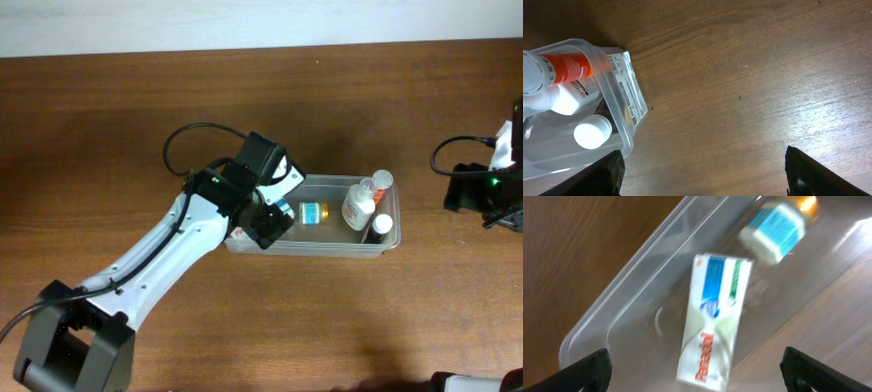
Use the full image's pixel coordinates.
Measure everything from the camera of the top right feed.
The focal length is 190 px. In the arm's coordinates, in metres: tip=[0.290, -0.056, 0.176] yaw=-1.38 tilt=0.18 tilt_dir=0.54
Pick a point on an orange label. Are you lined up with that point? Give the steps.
Orange label: at (561, 76)
Spot straight below the gripper: (705, 83)
Gap right in the picture ≈ -0.118 m
Gap up in the picture ≈ 0.030 m
Picture right, in the arm's axes = (cos(yaw), sin(yaw)) = (cos(-1.38), sin(-1.38)) = (0.190, -0.982)
Picture up, in the arm's axes = (-sin(yaw), cos(yaw)) = (0.982, 0.190)
Move = gap right × picture right + gap up × picture up = -0.118 × (0.190, -0.982) + 0.030 × (0.982, 0.190) = (0.007, 0.122) m
Target = tip + move = (0.290, -0.056) + (0.007, 0.122) = (0.297, 0.066) m
Distance to move = √(0.007² + 0.122²) = 0.122 m
Lined up (within 0.02 m)? 0.122 ≥ 0.02, so no
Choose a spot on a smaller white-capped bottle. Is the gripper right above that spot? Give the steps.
Smaller white-capped bottle: at (592, 132)
Spot straight below the gripper: (705, 83)
Gap right in the picture ≈ -0.104 m
Gap up in the picture ≈ -0.025 m
Picture right, in the arm's axes = (cos(yaw), sin(yaw)) = (cos(-1.38), sin(-1.38)) = (0.190, -0.982)
Picture up, in the arm's axes = (-sin(yaw), cos(yaw)) = (0.982, 0.190)
Move = gap right × picture right + gap up × picture up = -0.104 × (0.190, -0.982) + (-0.025) × (0.982, 0.190) = (-0.044, 0.097) m
Target = tip + move = (0.290, -0.056) + (-0.044, 0.097) = (0.246, 0.041) m
Distance to move = √((-0.044)² + 0.097²) = 0.107 m
Lined up (within 0.02 m)? 0.107 ≥ 0.02, so no
